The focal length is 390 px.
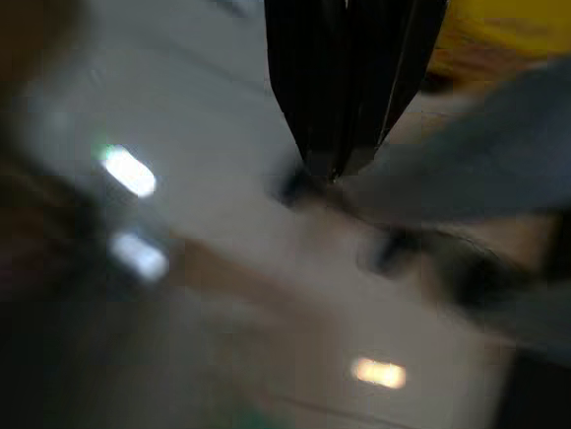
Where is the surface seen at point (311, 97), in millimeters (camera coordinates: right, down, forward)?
(5, -22, 74)

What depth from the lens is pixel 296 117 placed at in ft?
0.26

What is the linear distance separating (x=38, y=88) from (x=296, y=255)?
703 mm

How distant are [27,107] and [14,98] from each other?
0.04 metres

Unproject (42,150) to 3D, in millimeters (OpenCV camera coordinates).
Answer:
(-548, -144, 896)

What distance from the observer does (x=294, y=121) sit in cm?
8.1

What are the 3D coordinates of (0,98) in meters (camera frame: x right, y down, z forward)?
(-0.653, -0.266, 0.914)

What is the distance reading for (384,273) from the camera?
85.3 cm

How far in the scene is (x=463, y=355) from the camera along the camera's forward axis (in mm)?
915

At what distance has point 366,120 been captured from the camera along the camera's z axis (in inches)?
3.03

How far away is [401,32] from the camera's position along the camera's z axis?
0.07 m

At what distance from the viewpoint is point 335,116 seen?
77 mm

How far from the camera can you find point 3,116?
2.968 ft

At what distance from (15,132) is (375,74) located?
3.457ft

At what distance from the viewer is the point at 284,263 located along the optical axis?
0.83 metres
